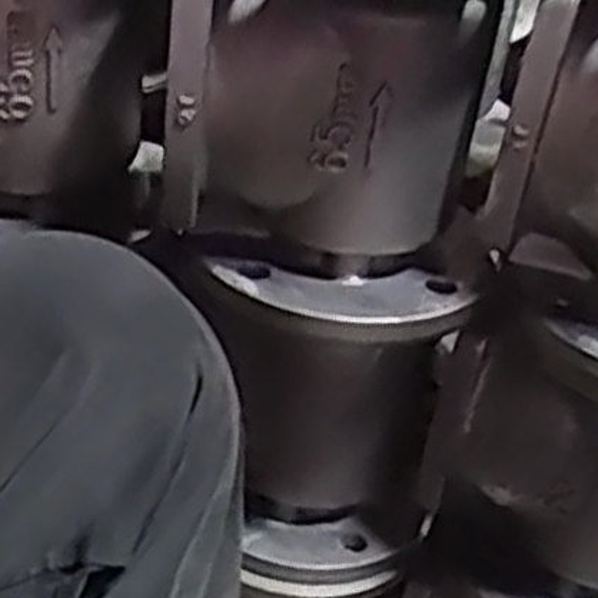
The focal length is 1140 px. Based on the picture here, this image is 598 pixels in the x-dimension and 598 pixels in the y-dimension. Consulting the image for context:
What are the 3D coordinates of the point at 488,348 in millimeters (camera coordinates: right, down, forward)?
(114, 31, 701)

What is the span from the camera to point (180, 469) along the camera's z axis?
1.475ft

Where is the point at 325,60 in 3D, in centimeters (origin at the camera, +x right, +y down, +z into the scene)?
(1.2, -11.5, 57.1)

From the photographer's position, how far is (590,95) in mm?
629

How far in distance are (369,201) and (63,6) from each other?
186 mm

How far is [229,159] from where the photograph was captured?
0.610 m

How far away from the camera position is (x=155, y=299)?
44.8cm

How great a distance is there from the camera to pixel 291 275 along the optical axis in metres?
0.643

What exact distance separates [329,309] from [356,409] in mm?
160

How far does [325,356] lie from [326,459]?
103mm

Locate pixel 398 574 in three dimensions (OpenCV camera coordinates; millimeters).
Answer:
(70, 193, 793)

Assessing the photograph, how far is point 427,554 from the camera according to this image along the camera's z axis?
0.771 metres

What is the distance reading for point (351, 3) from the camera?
570 millimetres

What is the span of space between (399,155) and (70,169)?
180mm

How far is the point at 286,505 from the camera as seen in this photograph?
0.780m

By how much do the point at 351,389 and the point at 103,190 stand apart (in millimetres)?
211

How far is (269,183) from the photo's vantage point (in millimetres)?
644

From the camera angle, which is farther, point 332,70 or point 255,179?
point 255,179

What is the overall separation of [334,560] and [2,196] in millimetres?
326
